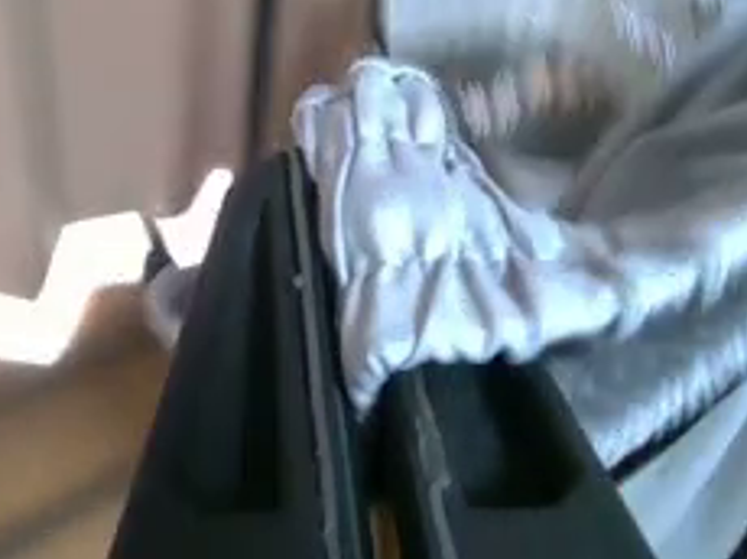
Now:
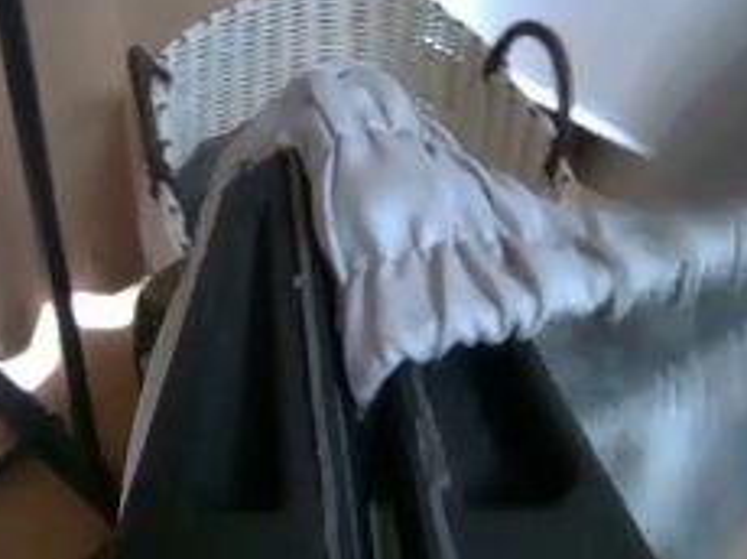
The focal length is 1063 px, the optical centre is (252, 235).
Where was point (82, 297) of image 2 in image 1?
hidden
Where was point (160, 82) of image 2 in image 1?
out of view
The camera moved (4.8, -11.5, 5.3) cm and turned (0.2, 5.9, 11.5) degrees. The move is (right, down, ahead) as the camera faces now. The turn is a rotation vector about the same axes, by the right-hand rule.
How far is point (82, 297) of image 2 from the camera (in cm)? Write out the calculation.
Match in image 1: hidden, so can't triangulate
Estimated depth ≈ 124.8 cm
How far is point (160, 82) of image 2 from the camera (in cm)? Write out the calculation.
Match in image 1: out of view, so can't triangulate
Estimated depth ≈ 86.9 cm
